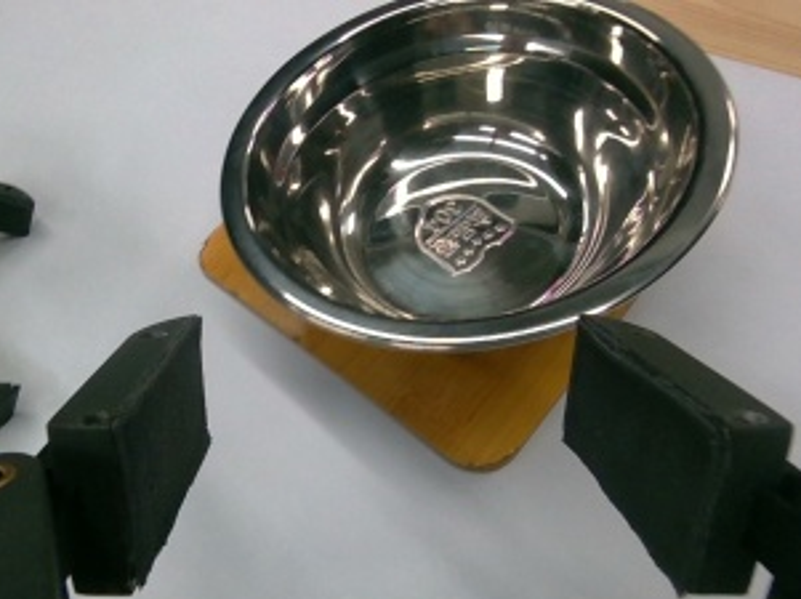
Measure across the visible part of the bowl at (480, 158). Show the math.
Real span ≈ 13.2 cm
Edge pixels: (222, 175), (730, 175)
Apparent span = 730 - 222 = 508 px
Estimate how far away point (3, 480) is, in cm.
6.6
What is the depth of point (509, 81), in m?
0.20
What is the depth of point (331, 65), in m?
0.19
